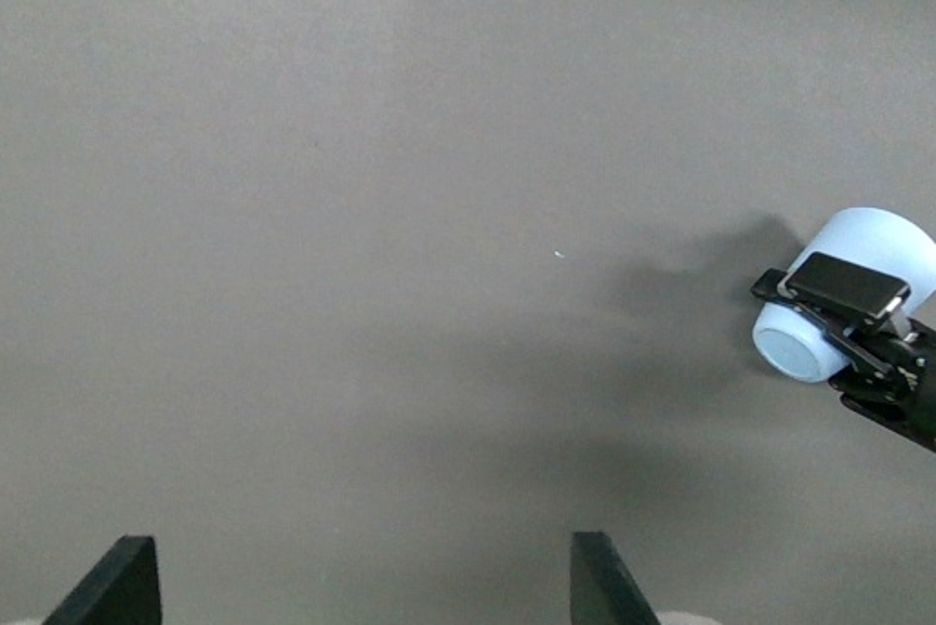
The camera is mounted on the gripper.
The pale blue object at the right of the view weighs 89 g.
To aim the TCP right at the cup located at (880, 245), is that up or down in the image? Answer in a sentence.
In the gripper's camera frame, the direction toward the cup located at (880, 245) is up.

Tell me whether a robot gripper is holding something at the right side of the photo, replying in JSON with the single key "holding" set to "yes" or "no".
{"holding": "yes"}

Still short of the cup located at (880, 245) after the jaws advance 10 cm straight ahead? Answer yes or no.
Yes.

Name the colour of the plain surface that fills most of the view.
Grey

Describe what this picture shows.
A black robotic gripper on the right holds a tilted pale blue cup over a plain grey surface, with the tips of two dark gripper fingers showing at the bottom edge.

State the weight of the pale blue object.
The pale blue object weighs 89 g.

